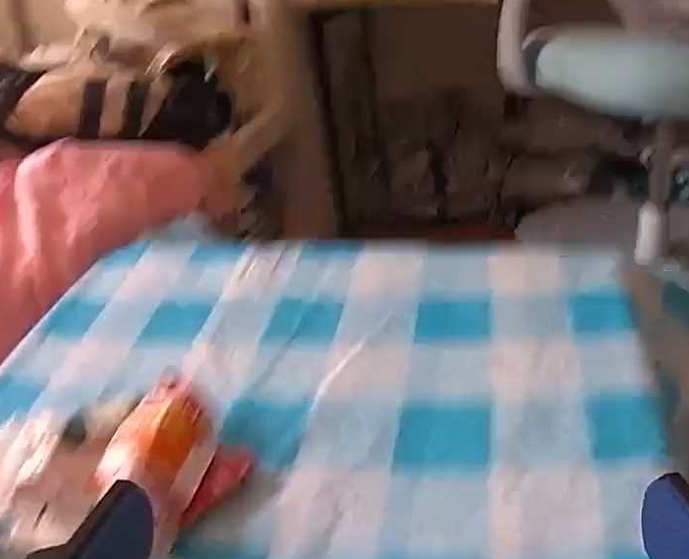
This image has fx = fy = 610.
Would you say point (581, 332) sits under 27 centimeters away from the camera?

No

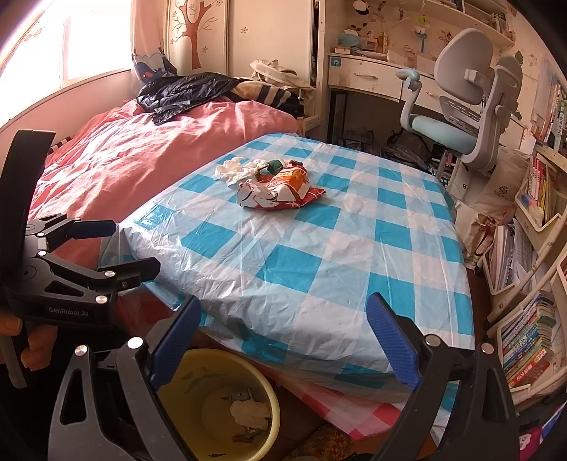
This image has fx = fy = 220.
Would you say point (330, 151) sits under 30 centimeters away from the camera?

No

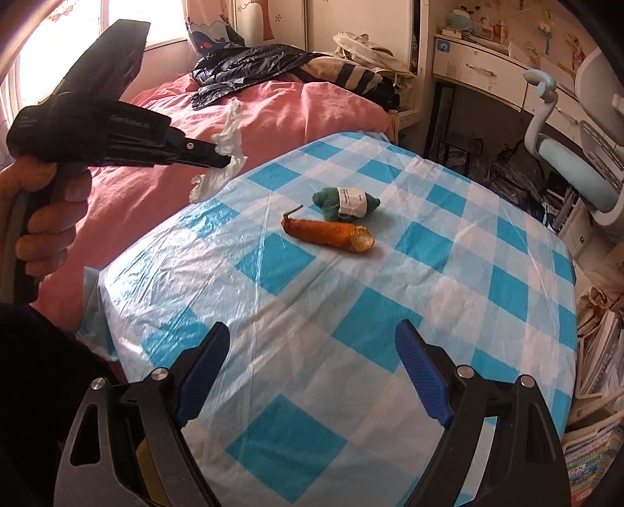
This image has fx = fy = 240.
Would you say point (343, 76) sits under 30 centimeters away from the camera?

No

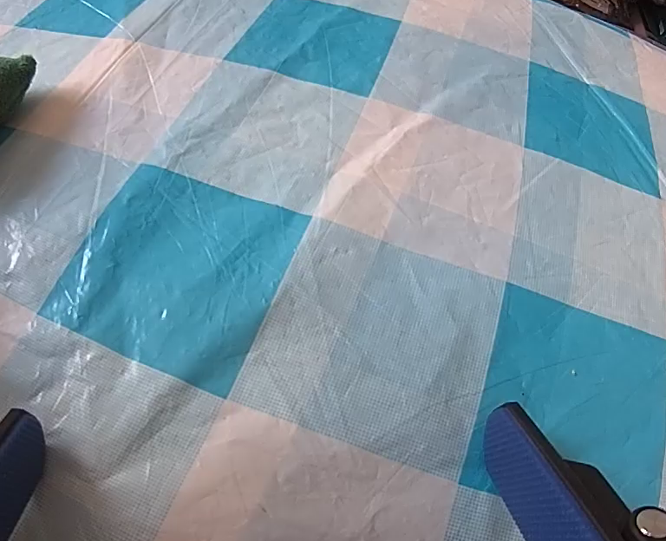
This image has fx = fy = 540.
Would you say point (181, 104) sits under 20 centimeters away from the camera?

Yes

